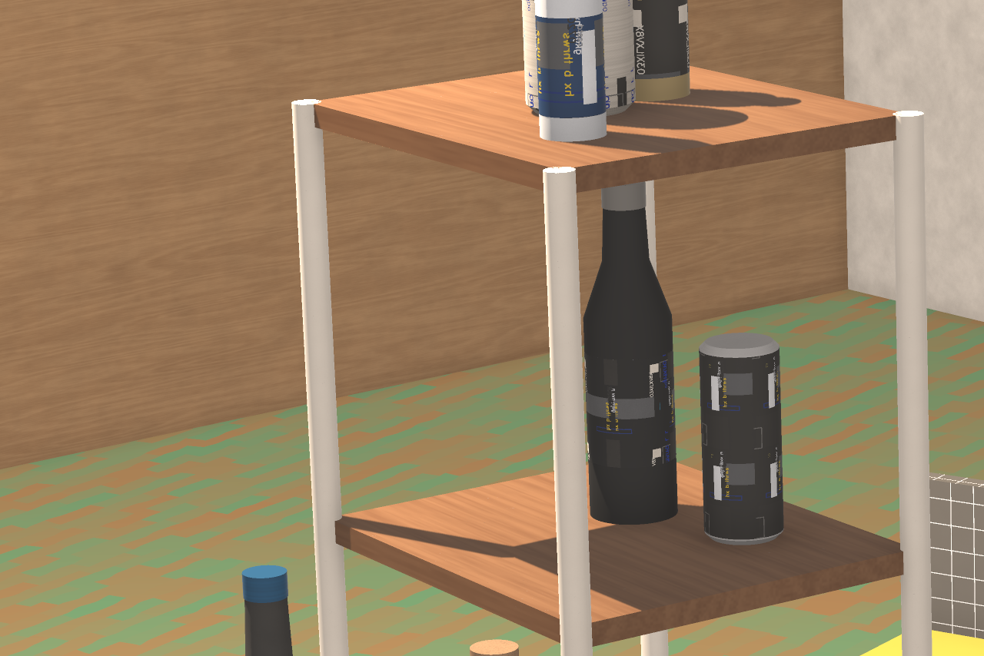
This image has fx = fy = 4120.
Prompt: Find the distance between the bottle near (x=629, y=373) and the camera. Answer in meters. Tell me briefly.
Response: I'd estimate 2.76 m.

Prompt: Depth of the can near (x=741, y=438) from the viewer? Answer in meters. Tell me briefly.
Response: The can near (x=741, y=438) sits about 2.71 m away.

Prompt: How far back from the lens is the spot at pixel (x=535, y=24)? Answer in meters. Tell me briefly.
Response: Looks like 2.66 m.

